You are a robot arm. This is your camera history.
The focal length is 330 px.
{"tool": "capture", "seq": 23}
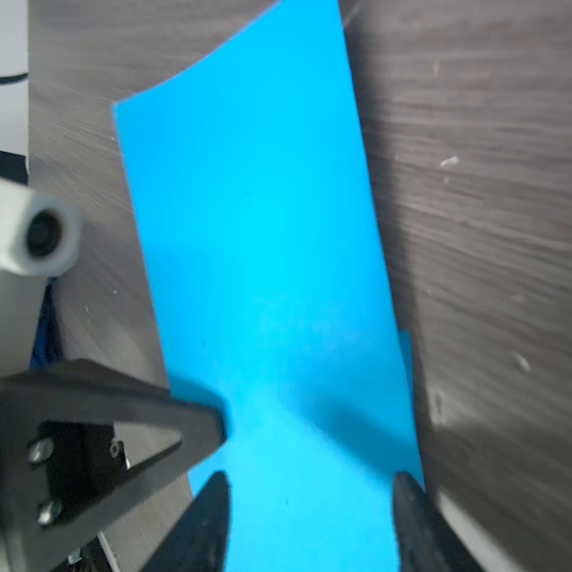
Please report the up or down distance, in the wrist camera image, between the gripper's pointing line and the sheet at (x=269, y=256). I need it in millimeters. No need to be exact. up by 45 mm
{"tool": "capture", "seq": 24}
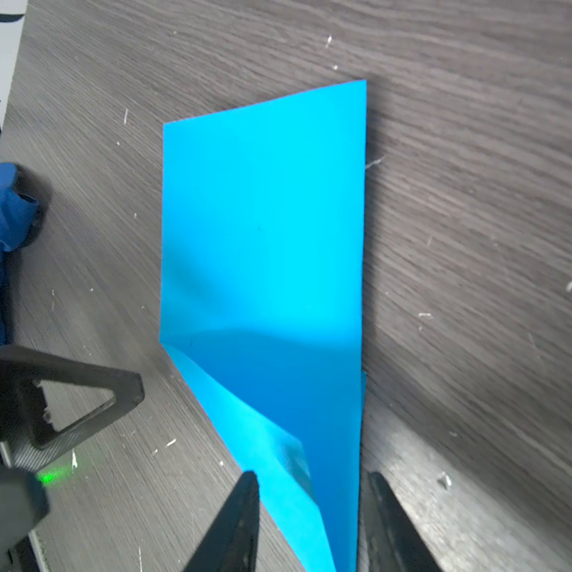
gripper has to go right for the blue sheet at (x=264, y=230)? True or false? false
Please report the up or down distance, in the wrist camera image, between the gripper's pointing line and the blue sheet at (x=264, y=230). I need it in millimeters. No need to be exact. up by 46 mm
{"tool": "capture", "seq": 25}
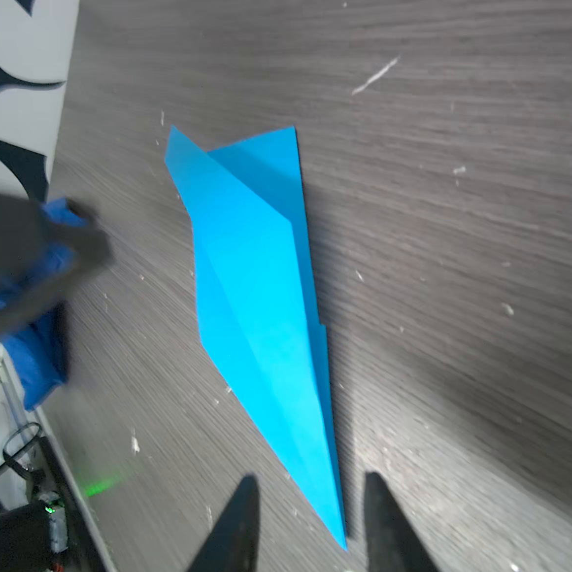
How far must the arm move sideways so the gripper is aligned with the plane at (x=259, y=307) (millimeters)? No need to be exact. left by 25 mm
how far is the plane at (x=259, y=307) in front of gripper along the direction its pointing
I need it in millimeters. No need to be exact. 80 mm
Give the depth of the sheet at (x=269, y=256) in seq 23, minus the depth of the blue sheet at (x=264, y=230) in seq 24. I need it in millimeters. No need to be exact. -27 mm
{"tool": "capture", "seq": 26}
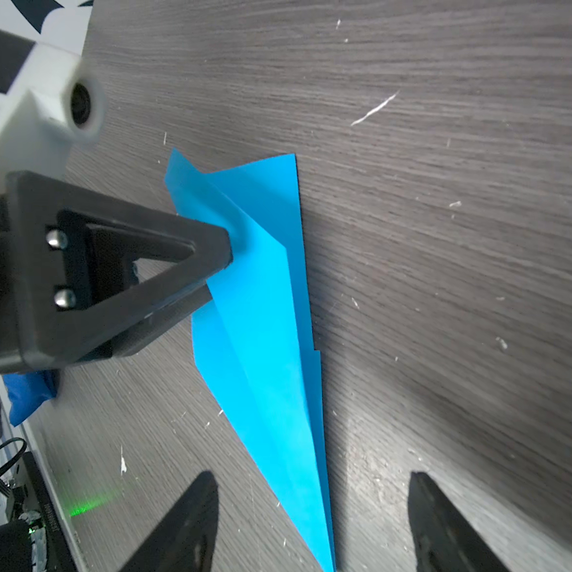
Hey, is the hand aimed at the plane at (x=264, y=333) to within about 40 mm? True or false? true
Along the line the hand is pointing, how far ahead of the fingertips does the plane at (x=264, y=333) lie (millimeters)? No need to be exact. 73 mm
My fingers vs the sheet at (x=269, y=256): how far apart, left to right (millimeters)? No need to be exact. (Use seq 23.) left by 15 mm
